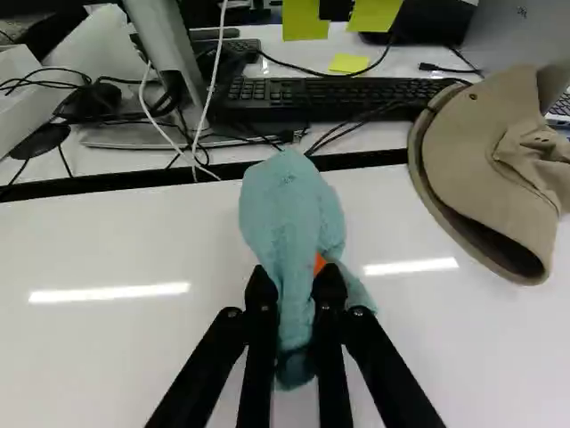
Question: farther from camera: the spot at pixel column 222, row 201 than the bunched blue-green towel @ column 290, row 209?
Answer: yes

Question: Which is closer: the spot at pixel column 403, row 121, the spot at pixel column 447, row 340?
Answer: spot at pixel column 447, row 340

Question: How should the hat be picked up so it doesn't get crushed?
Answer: Pinch it gently by the edge of its brim and lift slowly.

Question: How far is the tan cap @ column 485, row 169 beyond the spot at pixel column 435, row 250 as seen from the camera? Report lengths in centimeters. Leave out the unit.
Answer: 3.3

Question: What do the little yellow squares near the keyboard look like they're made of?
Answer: Paper, like sticky notes

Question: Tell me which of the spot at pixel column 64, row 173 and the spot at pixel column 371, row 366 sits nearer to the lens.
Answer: spot at pixel column 371, row 366

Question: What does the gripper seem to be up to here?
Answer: It seems to be gripping a blue-green cloth over a white table, perhaps to lift or move it.

